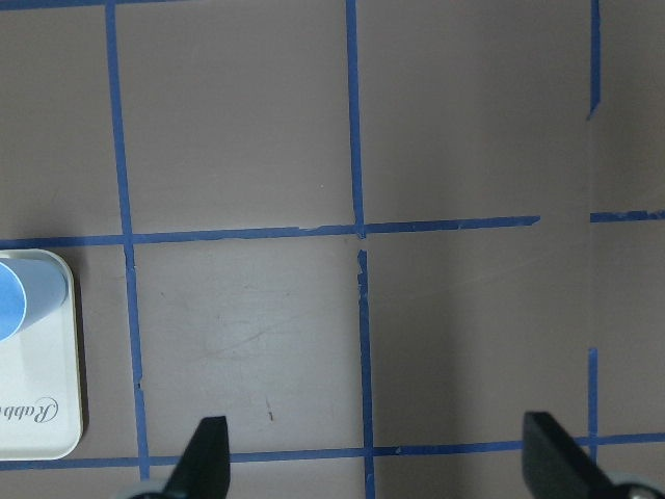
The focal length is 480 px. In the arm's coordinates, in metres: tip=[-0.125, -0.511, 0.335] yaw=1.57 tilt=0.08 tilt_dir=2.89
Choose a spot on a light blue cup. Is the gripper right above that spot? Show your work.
Light blue cup: at (16, 311)
Where the gripper would land: (344, 294)
Gap right in the picture ~ -0.296 m
Gap up in the picture ~ -0.001 m
Picture right, in the arm's axes = (cos(yaw), sin(yaw)) = (cos(1.57), sin(1.57)) = (0.001, 1.000)
Picture up, in the arm's axes = (-sin(yaw), cos(yaw)) = (-1.000, 0.001)
Move = gap right * picture right + gap up * picture up = -0.296 * (0.001, 1.000) + (-0.001) * (-1.000, 0.001) = (0.001, -0.296) m
Goal = tip + move = (-0.125, -0.511) + (0.001, -0.296) = (-0.124, -0.807) m
Length of the move = sqrt(0.001**2 + (-0.296)**2) = 0.296 m
Lined up (within 0.02 m)? 0.296 >= 0.02, so no
